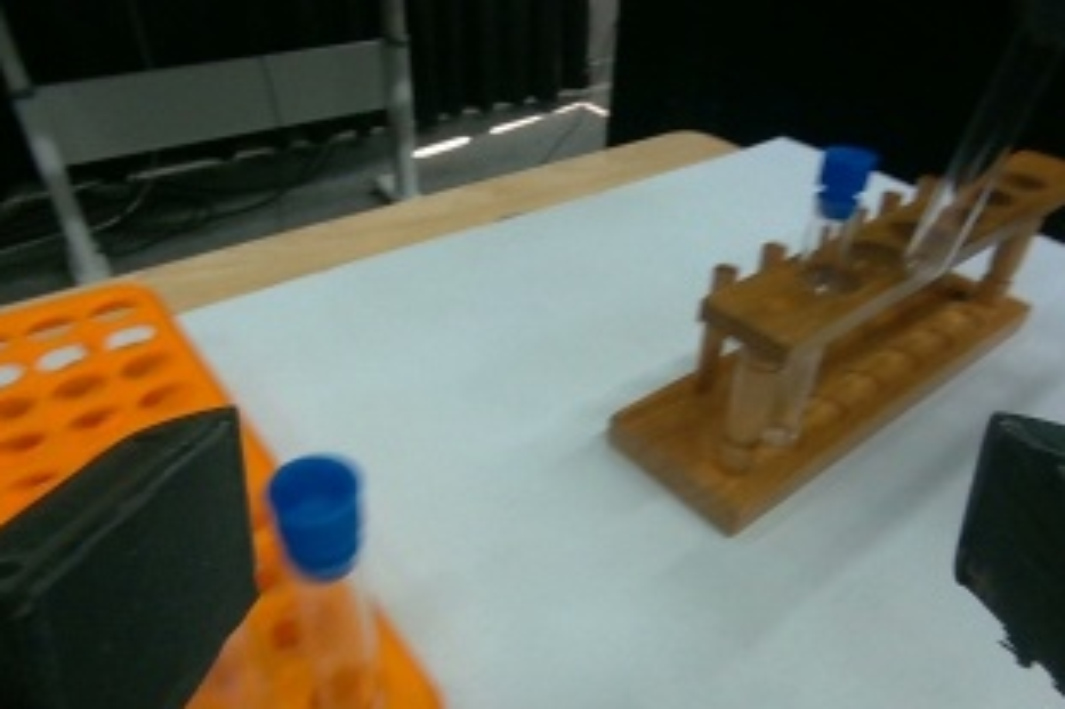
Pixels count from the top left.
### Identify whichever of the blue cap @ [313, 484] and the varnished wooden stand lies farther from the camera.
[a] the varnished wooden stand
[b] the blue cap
[a] the varnished wooden stand

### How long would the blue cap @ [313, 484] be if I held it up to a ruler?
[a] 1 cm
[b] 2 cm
[b] 2 cm

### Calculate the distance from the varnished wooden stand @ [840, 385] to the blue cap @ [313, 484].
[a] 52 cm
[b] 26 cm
[b] 26 cm

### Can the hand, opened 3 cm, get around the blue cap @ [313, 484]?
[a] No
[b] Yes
[b] Yes

